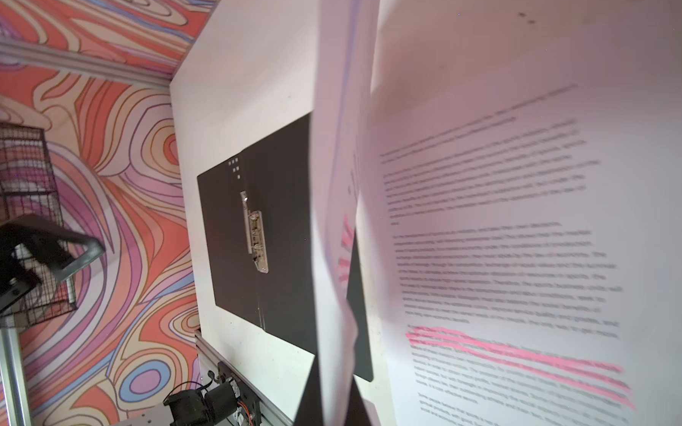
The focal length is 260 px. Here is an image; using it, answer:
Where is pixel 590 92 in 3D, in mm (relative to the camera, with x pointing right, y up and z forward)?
(146, 66, 159)

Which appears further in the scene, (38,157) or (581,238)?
(38,157)

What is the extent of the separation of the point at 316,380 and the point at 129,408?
36.97 inches

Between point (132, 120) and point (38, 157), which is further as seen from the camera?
point (132, 120)

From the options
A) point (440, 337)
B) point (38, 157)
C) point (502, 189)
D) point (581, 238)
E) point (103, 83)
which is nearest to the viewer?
point (581, 238)

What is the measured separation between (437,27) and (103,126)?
84.4 cm

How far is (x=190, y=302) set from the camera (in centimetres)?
78.4

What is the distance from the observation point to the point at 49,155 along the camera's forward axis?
579mm

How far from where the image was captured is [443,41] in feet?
0.693

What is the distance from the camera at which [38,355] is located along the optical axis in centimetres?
55.3

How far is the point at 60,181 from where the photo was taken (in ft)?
1.951

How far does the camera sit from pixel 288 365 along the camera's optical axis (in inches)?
16.69

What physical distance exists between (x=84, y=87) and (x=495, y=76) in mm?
916

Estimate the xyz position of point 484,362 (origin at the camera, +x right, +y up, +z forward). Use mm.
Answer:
(116, -114, 213)

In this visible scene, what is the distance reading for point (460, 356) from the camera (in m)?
0.226

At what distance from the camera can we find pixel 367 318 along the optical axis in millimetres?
293

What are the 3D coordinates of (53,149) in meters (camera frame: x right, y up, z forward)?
(-0.700, 0.144, 0.589)

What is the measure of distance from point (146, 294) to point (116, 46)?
0.609 meters

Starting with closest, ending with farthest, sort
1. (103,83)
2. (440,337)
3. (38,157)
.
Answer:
1. (440,337)
2. (38,157)
3. (103,83)

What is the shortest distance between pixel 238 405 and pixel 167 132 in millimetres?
729

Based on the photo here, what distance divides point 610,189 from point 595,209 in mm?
13

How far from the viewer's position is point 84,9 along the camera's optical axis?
0.491 m

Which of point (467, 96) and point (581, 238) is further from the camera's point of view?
point (467, 96)
